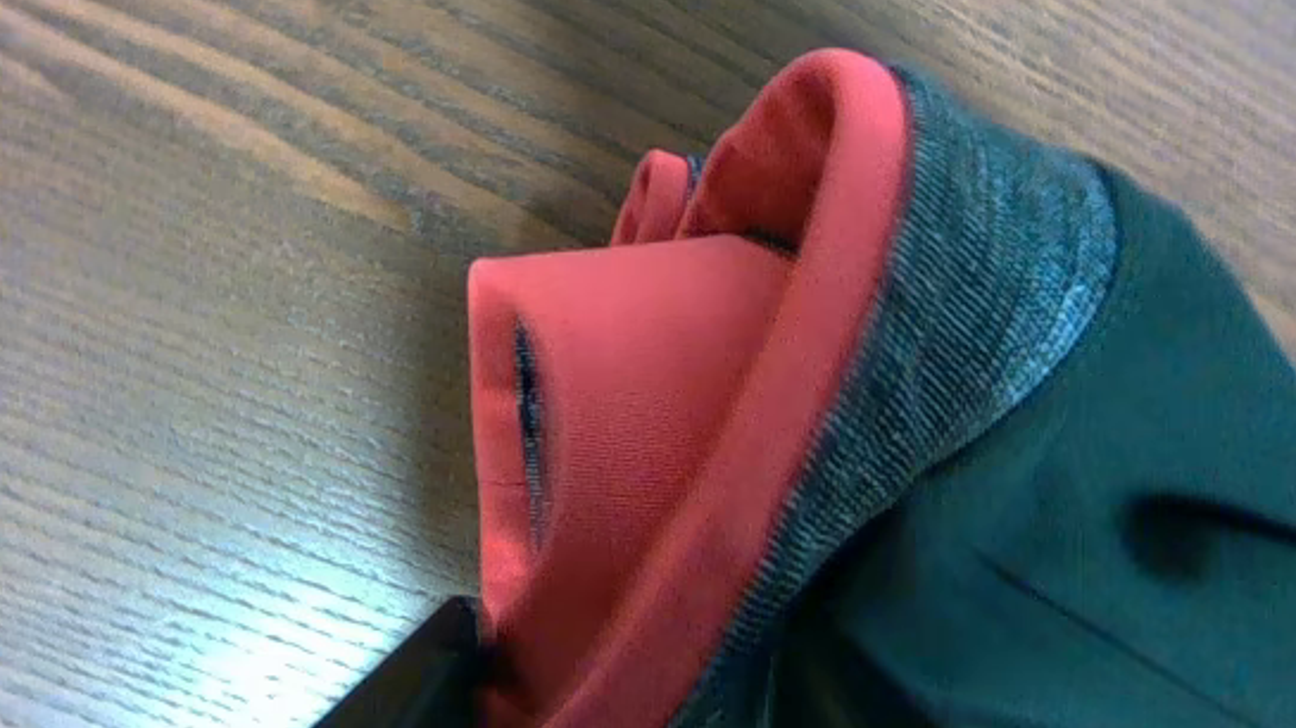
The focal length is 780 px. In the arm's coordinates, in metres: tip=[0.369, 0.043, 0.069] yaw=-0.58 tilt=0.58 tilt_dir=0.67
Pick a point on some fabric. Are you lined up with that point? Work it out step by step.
Fabric: pixel (831, 405)
Going straight down, the gripper lands at: (609, 636)
Offset right in the image ≈ 0.016 m
Offset up in the image ≈ 0.027 m
Image right, in the arm's axes = (cos(yaw), sin(yaw)) = (cos(-0.58), sin(-0.58)) = (0.836, -0.548)
Image up, in the arm's axes = (-sin(yaw), cos(yaw)) = (0.548, 0.836)
Move = offset right × image right + offset up × image up = 0.016 × (0.836, -0.548) + 0.027 × (0.548, 0.836) = (0.028, 0.014) m
Target = tip + move = (0.369, 0.043) + (0.028, 0.014) = (0.397, 0.057) m
Distance to move = √(0.028² + 0.014²) = 0.031 m
Lined up (within 0.02 m)? 0.031 ≥ 0.02, so no
